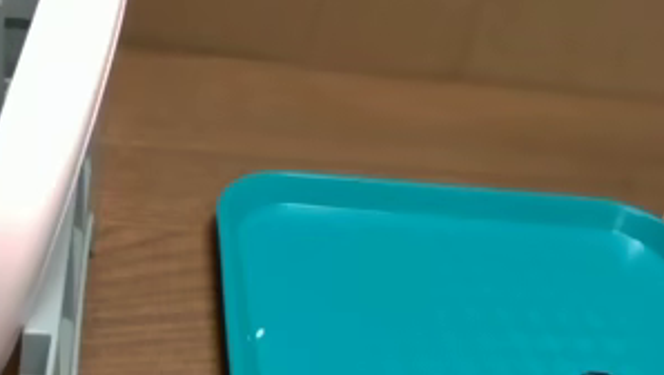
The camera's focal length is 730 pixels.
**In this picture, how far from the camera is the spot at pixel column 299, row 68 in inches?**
Around 24.7 in.

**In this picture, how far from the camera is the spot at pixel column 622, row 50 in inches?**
Around 27.7 in.

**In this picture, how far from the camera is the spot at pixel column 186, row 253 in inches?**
Around 15.1 in.

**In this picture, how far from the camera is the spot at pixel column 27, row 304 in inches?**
Around 6.9 in.

